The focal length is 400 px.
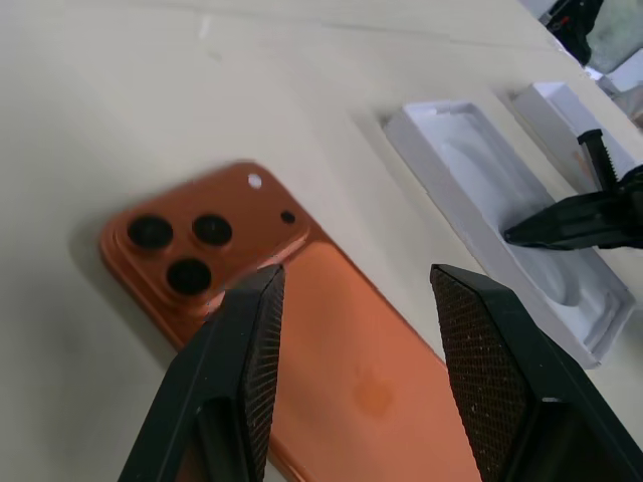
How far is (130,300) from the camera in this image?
0.413ft

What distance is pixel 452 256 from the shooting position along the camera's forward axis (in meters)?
0.22

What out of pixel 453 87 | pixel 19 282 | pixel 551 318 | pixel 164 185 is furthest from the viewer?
pixel 453 87

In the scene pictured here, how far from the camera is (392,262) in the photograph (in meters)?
0.20

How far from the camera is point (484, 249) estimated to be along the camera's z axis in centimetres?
23.4

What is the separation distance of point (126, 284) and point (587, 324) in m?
0.26

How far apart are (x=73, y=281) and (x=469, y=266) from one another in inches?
7.46

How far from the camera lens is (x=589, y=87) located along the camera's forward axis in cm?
60.8

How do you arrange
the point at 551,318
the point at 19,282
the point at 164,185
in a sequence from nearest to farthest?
the point at 19,282 < the point at 164,185 < the point at 551,318

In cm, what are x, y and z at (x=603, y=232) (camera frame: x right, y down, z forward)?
(16.9, -0.7, 23.6)

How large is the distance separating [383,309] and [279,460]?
0.07 metres

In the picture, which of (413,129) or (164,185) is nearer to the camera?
(164,185)

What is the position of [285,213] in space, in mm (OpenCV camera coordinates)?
(-15, -12, 164)

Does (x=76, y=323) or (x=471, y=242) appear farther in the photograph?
(x=471, y=242)

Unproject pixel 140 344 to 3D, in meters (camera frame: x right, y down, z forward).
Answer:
(-0.056, 0.031, 0.120)

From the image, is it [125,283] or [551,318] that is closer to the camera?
[125,283]

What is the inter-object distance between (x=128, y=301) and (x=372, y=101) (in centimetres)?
20.5

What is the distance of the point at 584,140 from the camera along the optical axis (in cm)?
26.5

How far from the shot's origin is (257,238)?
0.15m

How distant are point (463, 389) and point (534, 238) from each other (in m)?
0.19

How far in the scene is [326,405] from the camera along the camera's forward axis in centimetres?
12.9

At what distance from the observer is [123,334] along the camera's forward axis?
0.12 meters

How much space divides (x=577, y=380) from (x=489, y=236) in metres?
0.18
